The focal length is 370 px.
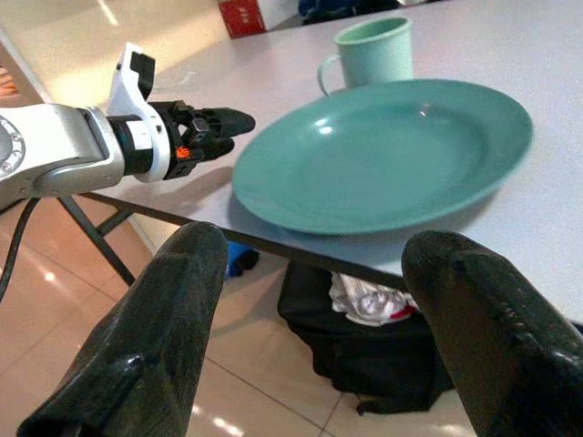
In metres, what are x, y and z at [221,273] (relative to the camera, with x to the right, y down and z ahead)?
(-0.018, 0.016, 0.096)

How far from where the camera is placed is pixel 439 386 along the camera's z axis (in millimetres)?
752

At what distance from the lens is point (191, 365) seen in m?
0.070

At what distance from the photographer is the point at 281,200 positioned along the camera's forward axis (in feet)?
0.977

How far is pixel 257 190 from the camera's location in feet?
1.004

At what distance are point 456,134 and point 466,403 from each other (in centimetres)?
25.5

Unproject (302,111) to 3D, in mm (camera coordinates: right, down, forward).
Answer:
(12, -105, 376)

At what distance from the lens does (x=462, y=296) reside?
0.073m

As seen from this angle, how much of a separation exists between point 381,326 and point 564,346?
2.552ft

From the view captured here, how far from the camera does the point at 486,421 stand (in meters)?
0.069

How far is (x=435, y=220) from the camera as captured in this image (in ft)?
0.770

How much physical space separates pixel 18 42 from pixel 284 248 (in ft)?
2.651

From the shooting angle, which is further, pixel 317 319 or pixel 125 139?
pixel 317 319

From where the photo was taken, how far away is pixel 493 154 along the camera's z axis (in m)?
0.249

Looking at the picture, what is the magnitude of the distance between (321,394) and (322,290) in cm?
25.5

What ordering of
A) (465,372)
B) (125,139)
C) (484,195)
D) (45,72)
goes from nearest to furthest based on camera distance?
(465,372), (484,195), (125,139), (45,72)

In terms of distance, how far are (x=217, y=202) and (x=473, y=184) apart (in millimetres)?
214

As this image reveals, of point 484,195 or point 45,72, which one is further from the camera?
point 45,72

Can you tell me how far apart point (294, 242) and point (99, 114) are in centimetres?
17.0

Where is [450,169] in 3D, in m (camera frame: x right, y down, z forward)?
(0.114, -0.032, 0.264)

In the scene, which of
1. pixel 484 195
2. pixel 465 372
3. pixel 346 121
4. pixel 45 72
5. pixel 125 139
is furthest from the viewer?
pixel 45 72

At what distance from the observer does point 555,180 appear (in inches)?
9.16

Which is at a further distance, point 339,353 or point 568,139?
point 339,353
